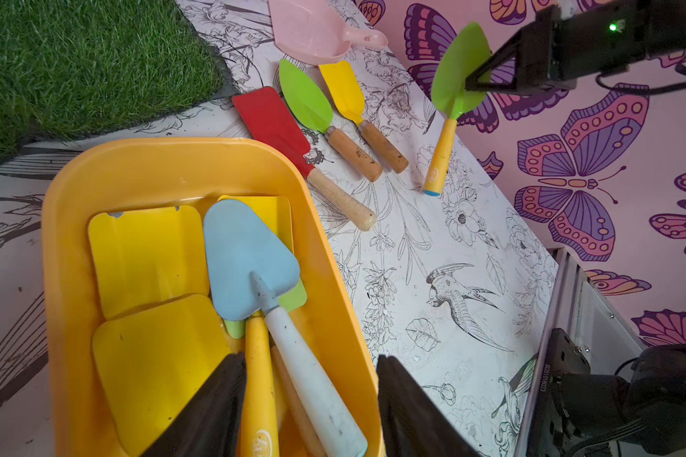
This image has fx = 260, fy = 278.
how much further does the gripper need to advance to be level with the storage box at (138, 157)

11.3 cm.

how far to the handle logo at (262, 441) from gripper tips in each direction

3.1 cm left / 9.6 cm down / 2.2 cm forward.

What is the two-direction offset between the gripper axis and the storage box at (138, 157)?

11.9 cm left / 4.7 cm up.

